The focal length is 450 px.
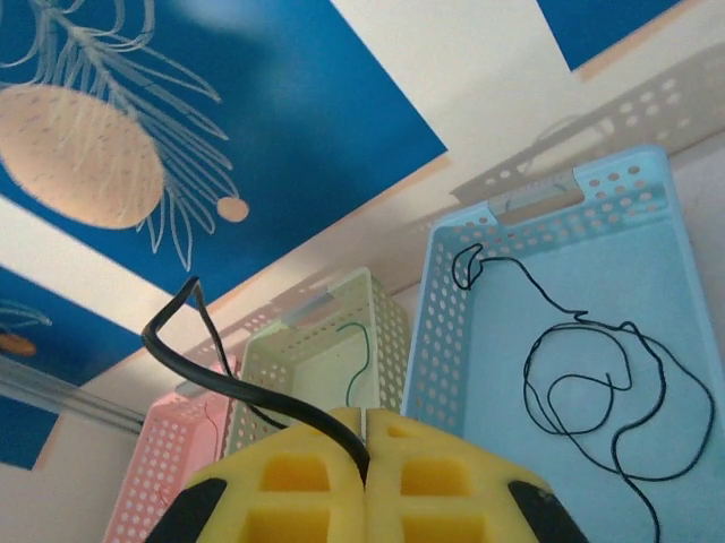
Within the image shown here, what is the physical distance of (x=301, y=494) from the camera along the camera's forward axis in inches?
2.39

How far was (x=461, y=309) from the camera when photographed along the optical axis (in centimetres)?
45.4

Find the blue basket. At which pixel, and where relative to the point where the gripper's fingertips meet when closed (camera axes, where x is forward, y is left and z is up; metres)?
(454, 328), offset (0.342, -0.091, -0.022)

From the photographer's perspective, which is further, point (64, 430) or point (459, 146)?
point (64, 430)

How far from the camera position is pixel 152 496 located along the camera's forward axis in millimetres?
609

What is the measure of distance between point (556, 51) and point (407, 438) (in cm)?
39.5

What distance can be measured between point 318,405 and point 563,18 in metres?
0.466

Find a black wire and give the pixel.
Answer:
(202, 372)

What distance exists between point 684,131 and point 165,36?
0.479 m

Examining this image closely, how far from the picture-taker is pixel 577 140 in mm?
430

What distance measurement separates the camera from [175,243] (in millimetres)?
540

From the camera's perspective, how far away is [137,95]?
0.404m

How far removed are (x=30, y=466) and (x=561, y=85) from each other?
3.109 ft

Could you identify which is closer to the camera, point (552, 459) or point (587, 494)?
point (587, 494)

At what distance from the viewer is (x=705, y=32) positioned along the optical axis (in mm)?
358

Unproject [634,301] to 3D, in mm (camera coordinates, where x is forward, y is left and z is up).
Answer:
(362, -225, -25)

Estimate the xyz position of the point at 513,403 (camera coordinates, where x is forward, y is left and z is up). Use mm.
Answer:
(385, -133, -115)

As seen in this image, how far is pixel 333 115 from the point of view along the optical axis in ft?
1.365

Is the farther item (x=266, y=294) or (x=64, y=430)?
(x=64, y=430)
